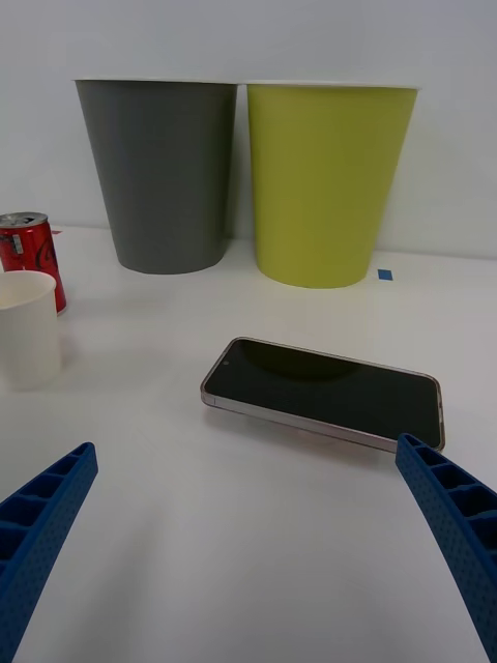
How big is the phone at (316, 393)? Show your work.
True size ~ 16.4 cm
Edges: (209, 371), (444, 421)
Size in pixels = sqrt((444 - 209)**2 + (421 - 371)**2) = 240 px
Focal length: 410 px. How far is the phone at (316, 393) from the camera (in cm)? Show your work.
Distance = focal length * true size / size in pixels = 410 * 16.4 / 240 = 28.0 cm
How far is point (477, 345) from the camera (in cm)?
41.7
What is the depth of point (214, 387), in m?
0.284
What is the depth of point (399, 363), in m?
0.386
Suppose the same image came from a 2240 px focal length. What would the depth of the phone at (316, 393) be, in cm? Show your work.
Distance = focal length * true size / size in pixels = 2240 * 16.4 / 240 = 153.1 cm
